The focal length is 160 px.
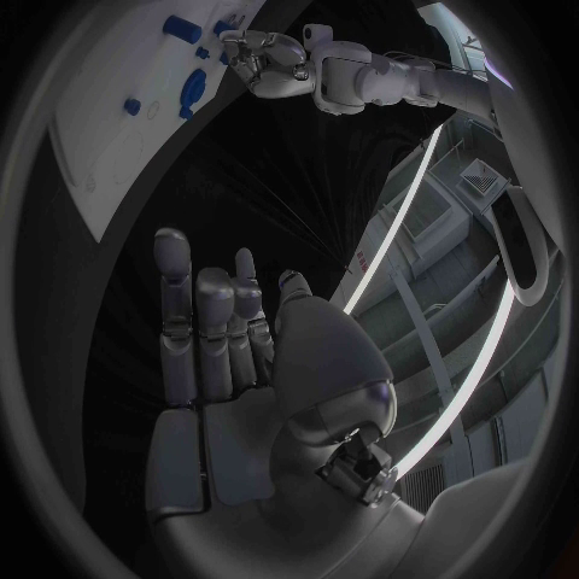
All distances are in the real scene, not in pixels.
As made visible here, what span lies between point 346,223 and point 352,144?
464 mm

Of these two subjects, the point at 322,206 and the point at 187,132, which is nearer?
the point at 187,132

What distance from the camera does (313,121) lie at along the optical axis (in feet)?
2.18

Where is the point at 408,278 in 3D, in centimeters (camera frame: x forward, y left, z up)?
(189.0, -171.7, 12.1)

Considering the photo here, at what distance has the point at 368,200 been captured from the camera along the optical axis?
3.780ft

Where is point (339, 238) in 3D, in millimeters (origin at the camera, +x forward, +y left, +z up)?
(1179, -414, 310)

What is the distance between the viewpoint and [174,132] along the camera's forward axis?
0.699 feet

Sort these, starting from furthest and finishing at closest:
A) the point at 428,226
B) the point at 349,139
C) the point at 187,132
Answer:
the point at 428,226
the point at 349,139
the point at 187,132

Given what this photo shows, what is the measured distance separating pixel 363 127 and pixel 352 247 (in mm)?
768

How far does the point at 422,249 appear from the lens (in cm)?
170.8

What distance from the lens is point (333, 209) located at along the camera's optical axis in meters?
1.01

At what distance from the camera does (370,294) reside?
215.6cm

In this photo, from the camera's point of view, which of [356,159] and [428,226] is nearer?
[356,159]

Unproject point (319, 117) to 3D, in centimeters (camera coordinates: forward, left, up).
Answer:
(66.5, -17.7, 72.1)

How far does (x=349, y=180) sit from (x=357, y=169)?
0.338 feet

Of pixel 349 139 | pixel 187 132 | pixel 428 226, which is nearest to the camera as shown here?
pixel 187 132

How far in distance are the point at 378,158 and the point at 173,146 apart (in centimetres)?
132.4

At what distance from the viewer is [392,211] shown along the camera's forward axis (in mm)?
2126

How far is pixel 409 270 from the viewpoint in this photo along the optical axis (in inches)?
71.40

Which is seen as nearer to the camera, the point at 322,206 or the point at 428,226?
the point at 322,206

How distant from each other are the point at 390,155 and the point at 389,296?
1669mm

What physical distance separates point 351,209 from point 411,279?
1581 millimetres

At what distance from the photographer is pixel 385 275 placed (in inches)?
79.87
